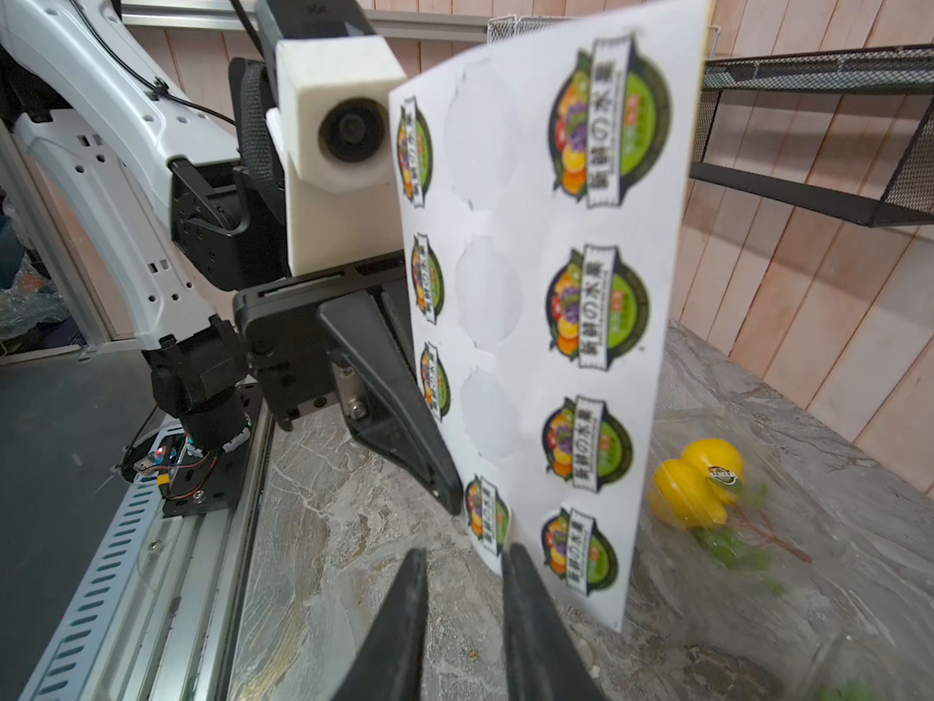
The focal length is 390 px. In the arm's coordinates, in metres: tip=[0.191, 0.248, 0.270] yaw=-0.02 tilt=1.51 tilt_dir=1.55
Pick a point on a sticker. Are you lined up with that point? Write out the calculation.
Sticker: at (610, 118)
Where the gripper would land if lowered straight down: below the image
Gap right in the image: about 0.021 m
Gap up in the image: about 0.011 m
Image right, in the arm's axes = (cos(yaw), sin(yaw)) = (cos(-0.02), sin(-0.02)) = (1.000, -0.020)
Image up, in the arm's axes = (-sin(yaw), cos(yaw)) = (0.020, 1.000)
Move = gap right * image right + gap up * image up = 0.021 * (1.000, -0.020) + 0.011 * (0.020, 1.000) = (0.021, 0.011) m
Goal = tip + move = (0.191, 0.248) + (0.021, 0.011) = (0.212, 0.259) m
Length of the move = sqrt(0.021^2 + 0.011^2) = 0.024 m
Lined up (within 0.02 m)? 0.024 >= 0.02, so no
